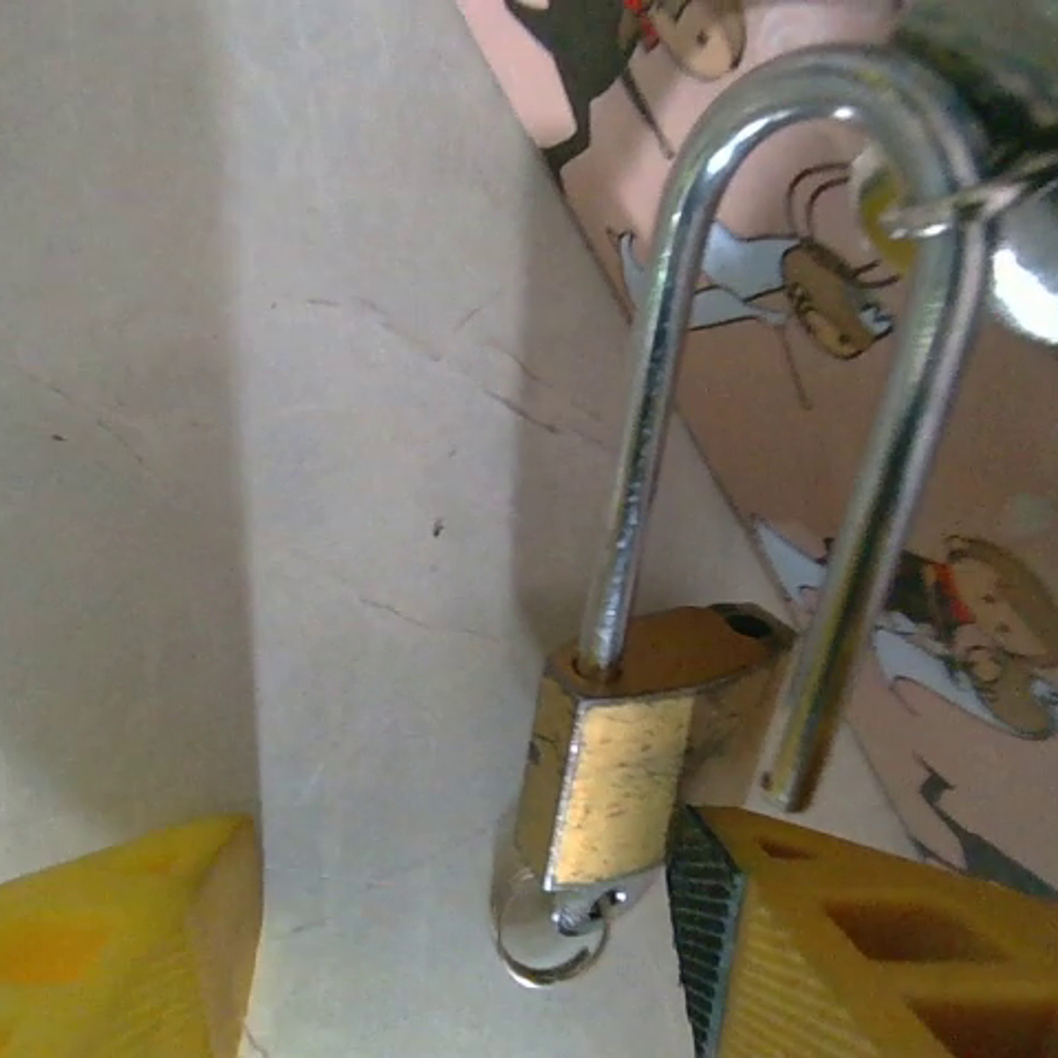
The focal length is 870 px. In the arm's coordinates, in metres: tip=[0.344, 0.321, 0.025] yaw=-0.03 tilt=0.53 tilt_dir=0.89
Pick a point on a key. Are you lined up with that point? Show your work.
Key: at (549, 937)
Going straight down, the gripper lands at: (442, 828)
Gap right in the image ≈ 0.013 m
Gap up in the image ≈ -0.016 m
Image right, in the arm's axes = (cos(yaw), sin(yaw)) = (cos(-0.03), sin(-0.03)) = (1.000, -0.030)
Image up, in the arm's axes = (-sin(yaw), cos(yaw)) = (0.030, 1.000)
Move = gap right · image right + gap up · image up = 0.013 · (1.000, -0.030) + (-0.016) · (0.030, 1.000) = (0.013, -0.016) m
New position = tip + move = (0.344, 0.321) + (0.013, -0.016) = (0.357, 0.305) m
Length of the move = √(0.013² + (-0.016)²) = 0.021 m
Lined up (within 0.02 m)? 0.021 ≥ 0.02, so no
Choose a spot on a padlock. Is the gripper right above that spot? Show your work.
Padlock: at (618, 772)
Going straight down, the gripper lands at: (442, 828)
Gap right in the image ≈ 0.012 m
Gap up in the image ≈ 0.011 m
Image right, in the arm's axes = (cos(yaw), sin(yaw)) = (cos(-0.03), sin(-0.03)) = (1.000, -0.030)
Image up, in the arm's axes = (-sin(yaw), cos(yaw)) = (0.030, 1.000)
Move = gap right · image right + gap up · image up = 0.012 · (1.000, -0.030) + 0.011 · (0.030, 1.000) = (0.012, 0.011) m
New position = tip + move = (0.344, 0.321) + (0.012, 0.011) = (0.356, 0.332) m
Length of the move = √(0.012² + 0.011²) = 0.016 m
Lined up (within 0.02 m)? 0.016 < 0.02, so yes
